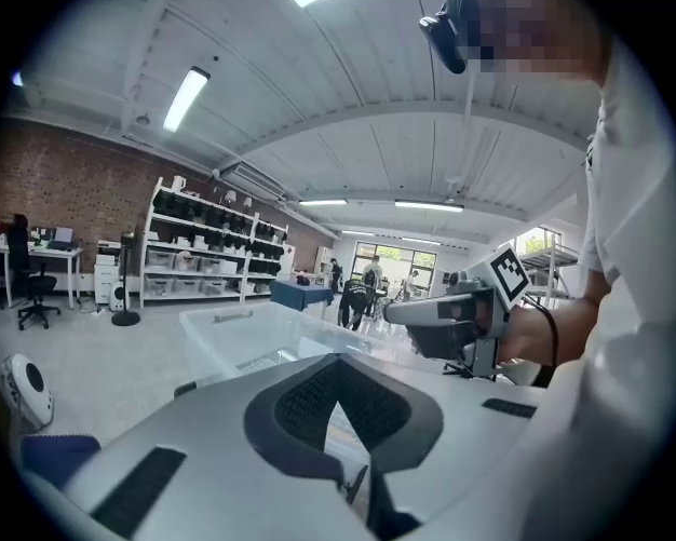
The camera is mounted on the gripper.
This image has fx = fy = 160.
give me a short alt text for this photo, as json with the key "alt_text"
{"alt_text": "fisheye view of a bright workshop with shelves, a clear plastic bin and people in the background"}
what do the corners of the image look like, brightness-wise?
the corners are black, as if seen through a round fisheye lens.
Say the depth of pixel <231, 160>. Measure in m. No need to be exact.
2.4
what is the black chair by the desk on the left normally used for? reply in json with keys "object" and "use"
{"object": "black chair", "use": "sitting at a desk"}
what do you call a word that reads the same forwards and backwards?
a palindrome
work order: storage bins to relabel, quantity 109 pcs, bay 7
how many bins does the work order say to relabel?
the work order says to relabel 109 pcs.
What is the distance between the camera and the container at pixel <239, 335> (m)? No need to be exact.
0.6
